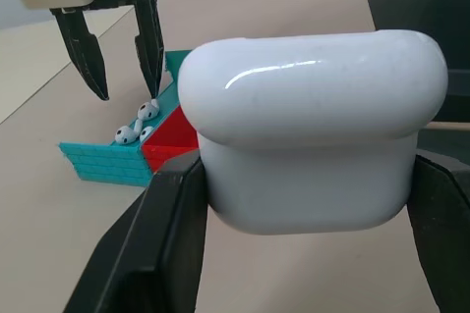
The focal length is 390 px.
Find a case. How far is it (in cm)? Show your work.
Location: (313, 133)
Endpoints: (198, 140), (423, 127)
Span in the image = √((423 − 198)² + (140 − 127)²) = 225 px
Physical span ≈ 4.6 cm
Depth = focal length × physical span ÷ span in the image = 390 × 4.6 ÷ 225 = 8.0 cm
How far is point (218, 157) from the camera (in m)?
0.08
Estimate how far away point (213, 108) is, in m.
0.07
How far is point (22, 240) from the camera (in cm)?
23.6
